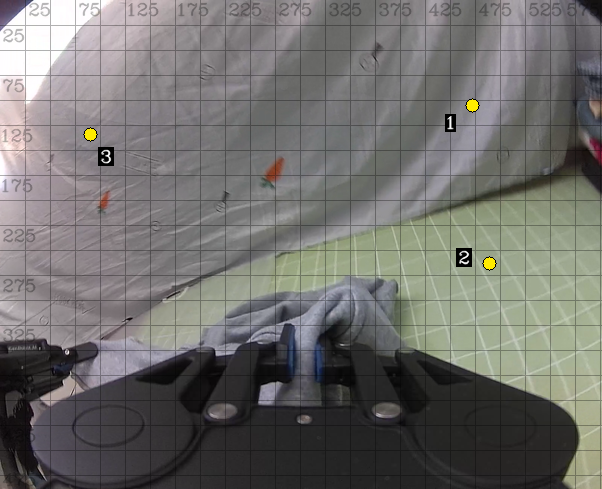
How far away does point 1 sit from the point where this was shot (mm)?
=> approximately 364 mm
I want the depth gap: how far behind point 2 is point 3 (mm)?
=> approximately 122 mm
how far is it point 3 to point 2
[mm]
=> approximately 848 mm
